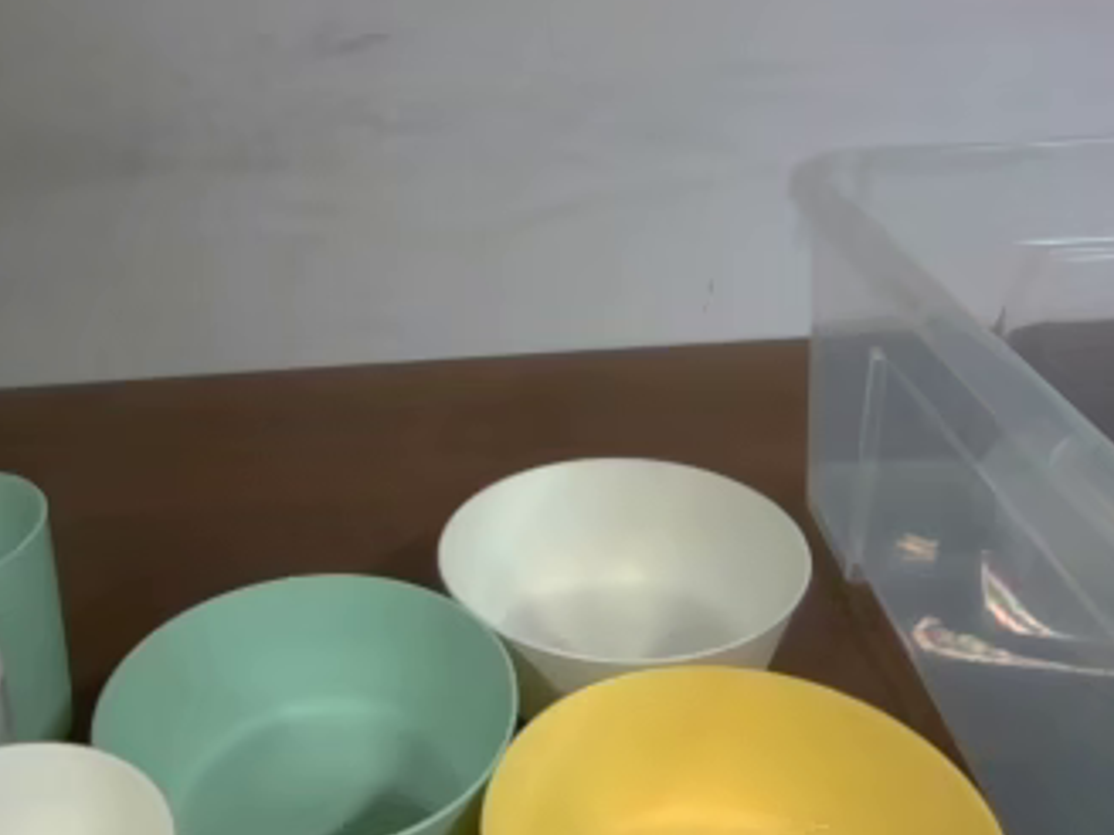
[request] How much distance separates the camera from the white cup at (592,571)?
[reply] About 0.418 meters from the camera.
